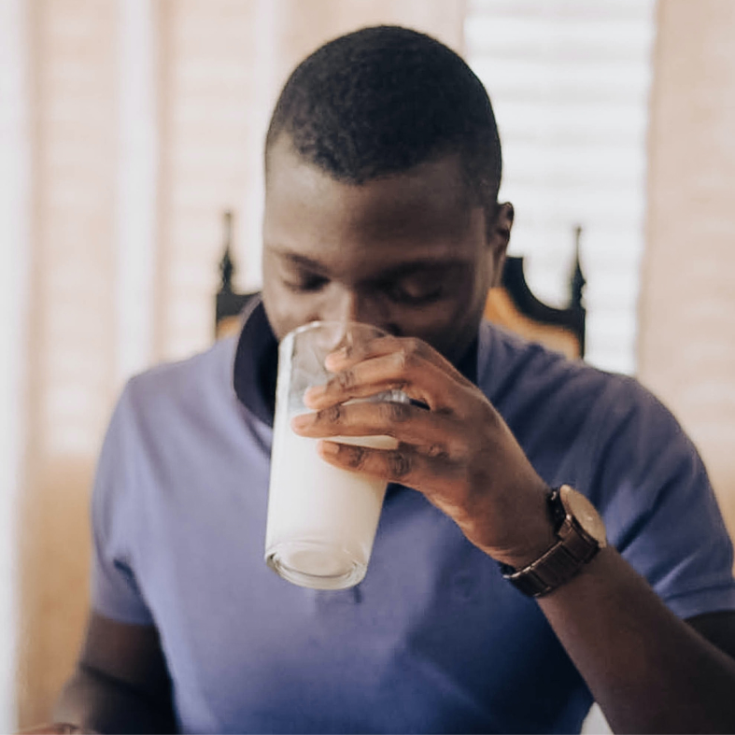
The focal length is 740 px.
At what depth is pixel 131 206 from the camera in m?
1.79

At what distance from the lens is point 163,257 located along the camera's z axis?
72.0 inches

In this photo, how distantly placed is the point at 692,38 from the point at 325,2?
92 centimetres

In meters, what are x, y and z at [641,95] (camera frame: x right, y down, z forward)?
(0.70, -0.70, 1.89)

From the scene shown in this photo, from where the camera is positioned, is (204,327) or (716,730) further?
(204,327)

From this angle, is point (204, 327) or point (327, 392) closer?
point (327, 392)

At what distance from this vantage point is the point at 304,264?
2.22 feet

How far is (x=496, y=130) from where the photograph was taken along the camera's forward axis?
76 cm

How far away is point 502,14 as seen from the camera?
6.22 ft

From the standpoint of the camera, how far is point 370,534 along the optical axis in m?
0.58

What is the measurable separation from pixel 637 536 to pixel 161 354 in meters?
1.34

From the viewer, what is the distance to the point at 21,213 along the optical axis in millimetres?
1673

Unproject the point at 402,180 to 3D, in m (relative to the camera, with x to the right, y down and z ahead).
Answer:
(0.03, -0.16, 0.65)

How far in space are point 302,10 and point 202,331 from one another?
81 centimetres

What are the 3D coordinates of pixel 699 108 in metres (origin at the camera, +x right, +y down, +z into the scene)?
(0.82, -0.64, 1.84)

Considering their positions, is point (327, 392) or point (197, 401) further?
point (197, 401)

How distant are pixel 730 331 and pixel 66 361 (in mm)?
1644

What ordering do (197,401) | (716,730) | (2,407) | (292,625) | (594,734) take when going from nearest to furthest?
(716,730), (292,625), (197,401), (594,734), (2,407)

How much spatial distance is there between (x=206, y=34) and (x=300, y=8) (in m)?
0.24

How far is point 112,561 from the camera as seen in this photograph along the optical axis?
3.00 ft

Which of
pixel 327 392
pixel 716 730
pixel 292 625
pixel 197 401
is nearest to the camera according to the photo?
pixel 327 392

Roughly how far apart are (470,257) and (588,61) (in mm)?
1458

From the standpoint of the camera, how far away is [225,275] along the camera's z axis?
1.43 meters
